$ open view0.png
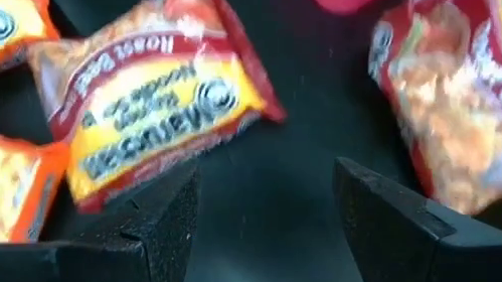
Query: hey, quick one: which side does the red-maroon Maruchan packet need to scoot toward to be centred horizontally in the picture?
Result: left
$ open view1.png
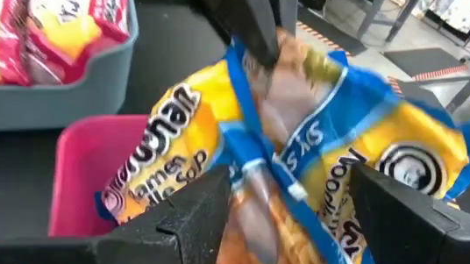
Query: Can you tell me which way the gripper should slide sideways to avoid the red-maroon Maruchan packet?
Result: right
